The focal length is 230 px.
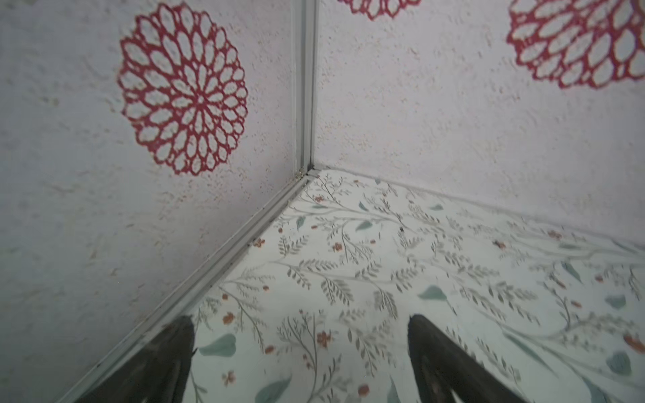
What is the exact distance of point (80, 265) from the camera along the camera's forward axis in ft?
0.671

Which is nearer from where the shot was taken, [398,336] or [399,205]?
[398,336]

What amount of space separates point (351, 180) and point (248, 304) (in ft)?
0.931

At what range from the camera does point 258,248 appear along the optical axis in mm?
305

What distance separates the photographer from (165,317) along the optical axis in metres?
0.279

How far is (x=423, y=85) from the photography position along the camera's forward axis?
372 mm

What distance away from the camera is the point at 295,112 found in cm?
46.0

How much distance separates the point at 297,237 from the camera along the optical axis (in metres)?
0.320

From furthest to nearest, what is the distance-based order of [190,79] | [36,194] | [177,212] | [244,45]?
1. [244,45]
2. [177,212]
3. [190,79]
4. [36,194]

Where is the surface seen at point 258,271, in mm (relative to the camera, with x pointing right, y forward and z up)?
(-56, 277, -82)

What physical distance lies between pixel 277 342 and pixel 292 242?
0.405 feet

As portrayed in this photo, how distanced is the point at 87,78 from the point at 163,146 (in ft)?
0.259

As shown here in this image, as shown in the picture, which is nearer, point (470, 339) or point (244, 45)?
point (470, 339)

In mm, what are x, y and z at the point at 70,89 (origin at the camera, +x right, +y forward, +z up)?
(-177, 171, 78)

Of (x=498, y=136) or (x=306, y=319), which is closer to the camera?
(x=306, y=319)

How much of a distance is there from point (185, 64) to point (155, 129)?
0.074m

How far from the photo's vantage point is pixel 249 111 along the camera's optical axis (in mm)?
348

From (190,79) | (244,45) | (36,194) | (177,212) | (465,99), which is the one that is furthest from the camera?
(465,99)

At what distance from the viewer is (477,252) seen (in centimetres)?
29.8

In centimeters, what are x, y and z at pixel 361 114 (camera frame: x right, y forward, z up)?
(11.3, 43.9, 15.6)

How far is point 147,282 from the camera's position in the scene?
26.9 cm

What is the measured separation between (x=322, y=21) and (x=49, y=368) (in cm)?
54.4

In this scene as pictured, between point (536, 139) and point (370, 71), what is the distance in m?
0.273
